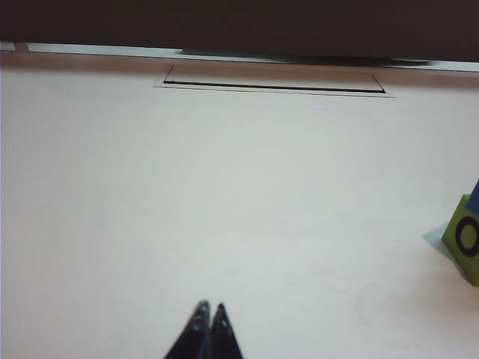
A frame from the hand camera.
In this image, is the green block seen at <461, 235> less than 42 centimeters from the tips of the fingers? yes
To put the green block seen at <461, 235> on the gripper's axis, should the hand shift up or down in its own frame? down
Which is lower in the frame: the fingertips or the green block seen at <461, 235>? the fingertips
